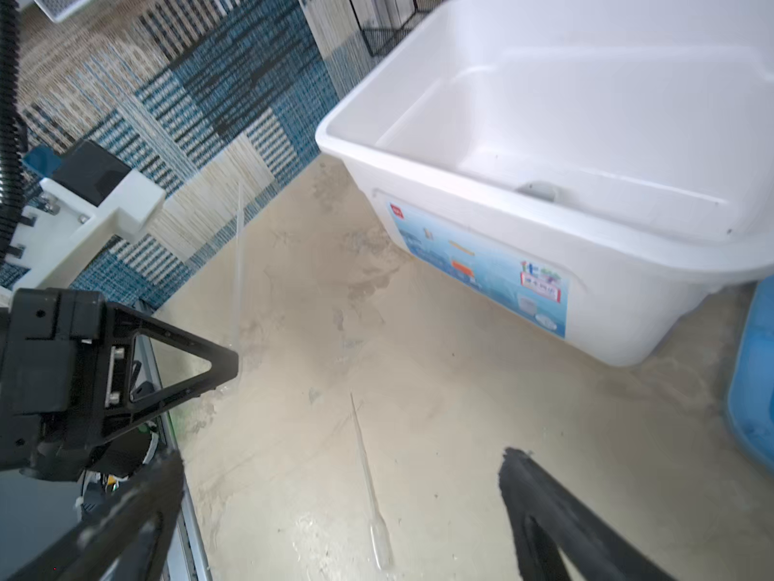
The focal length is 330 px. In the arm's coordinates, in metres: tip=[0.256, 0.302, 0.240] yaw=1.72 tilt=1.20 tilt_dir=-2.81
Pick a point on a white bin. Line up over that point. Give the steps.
White bin: at (626, 323)
Spot straight below the gripper: (460, 535)
Error right in the picture: about 0.134 m
Error up in the picture: about 0.088 m
Picture right, in the arm's axes = (cos(yaw), sin(yaw)) = (cos(1.72), sin(1.72)) = (-0.149, 0.989)
Picture up, in the arm's axes = (-sin(yaw), cos(yaw)) = (-0.989, -0.149)
Move = error right * picture right + error up * picture up = 0.134 * (-0.149, 0.989) + 0.088 * (-0.989, -0.149) = (-0.107, 0.119) m
New position = tip + move = (0.256, 0.302) + (-0.107, 0.119) = (0.149, 0.421) m
Length of the move = sqrt((-0.107)^2 + 0.119^2) = 0.160 m
Lined up already (within 0.02 m)? 0.160 >= 0.02, so no
